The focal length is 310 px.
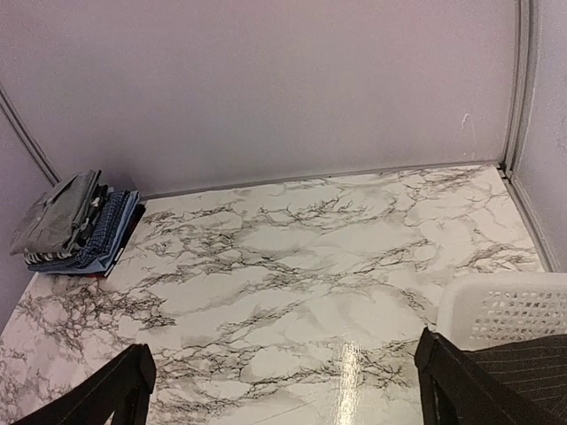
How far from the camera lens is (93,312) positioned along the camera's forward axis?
1.620 ft

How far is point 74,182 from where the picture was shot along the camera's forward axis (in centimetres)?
58.2

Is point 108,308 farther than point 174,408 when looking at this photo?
Yes

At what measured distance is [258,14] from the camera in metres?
0.424

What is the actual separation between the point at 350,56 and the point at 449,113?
0.209 m

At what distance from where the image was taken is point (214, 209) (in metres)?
0.619

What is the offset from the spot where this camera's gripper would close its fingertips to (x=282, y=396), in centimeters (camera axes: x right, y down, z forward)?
(0.6, 16.9, 22.3)

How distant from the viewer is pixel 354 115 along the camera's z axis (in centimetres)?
52.0

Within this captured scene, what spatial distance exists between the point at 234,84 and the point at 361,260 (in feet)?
1.224

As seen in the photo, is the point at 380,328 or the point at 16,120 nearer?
the point at 380,328

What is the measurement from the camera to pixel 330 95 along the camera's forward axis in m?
0.503

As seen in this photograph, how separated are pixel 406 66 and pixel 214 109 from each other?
0.358 meters

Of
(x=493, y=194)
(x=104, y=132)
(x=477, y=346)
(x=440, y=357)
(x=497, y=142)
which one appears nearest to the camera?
(x=440, y=357)

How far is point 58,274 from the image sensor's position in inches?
24.10

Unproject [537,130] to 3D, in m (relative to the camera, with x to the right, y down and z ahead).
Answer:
(0.461, -0.140, 0.388)

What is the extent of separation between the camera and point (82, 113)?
0.612 m

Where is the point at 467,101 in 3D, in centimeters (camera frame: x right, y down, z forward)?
(34.2, -19.4, 44.8)

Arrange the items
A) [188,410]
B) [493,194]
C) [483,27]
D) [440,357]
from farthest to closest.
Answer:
[493,194] > [483,27] > [188,410] > [440,357]

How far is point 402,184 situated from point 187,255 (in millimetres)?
413

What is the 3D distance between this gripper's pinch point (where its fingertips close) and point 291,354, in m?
0.293

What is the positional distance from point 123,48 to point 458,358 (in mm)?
654

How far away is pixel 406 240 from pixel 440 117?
0.798 feet

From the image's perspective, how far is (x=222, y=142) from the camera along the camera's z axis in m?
0.610

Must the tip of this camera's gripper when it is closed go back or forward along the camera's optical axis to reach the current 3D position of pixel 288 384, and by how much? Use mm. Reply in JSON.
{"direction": "forward", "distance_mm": 233}

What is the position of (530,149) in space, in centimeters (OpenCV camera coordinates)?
(47.0, -11.2, 42.1)

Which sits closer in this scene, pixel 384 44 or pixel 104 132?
pixel 384 44

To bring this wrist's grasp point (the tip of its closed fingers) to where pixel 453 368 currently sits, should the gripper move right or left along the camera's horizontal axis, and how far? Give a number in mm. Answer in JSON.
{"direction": "right", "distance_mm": 50}
